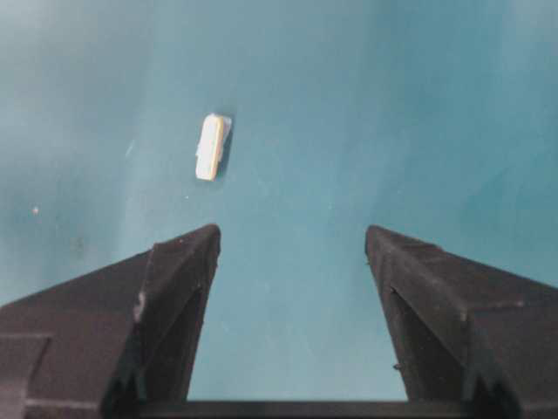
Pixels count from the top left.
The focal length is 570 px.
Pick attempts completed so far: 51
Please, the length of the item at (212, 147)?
2.5 cm
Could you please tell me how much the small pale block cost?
I can't tell from the photo.
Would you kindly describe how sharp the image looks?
The image looks rather soft and slightly blurry, with little fine detail.
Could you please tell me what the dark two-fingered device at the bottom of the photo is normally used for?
It is normally used for gripping and picking up objects.
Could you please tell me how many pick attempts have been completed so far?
So far, 51 pick attempts have been completed.
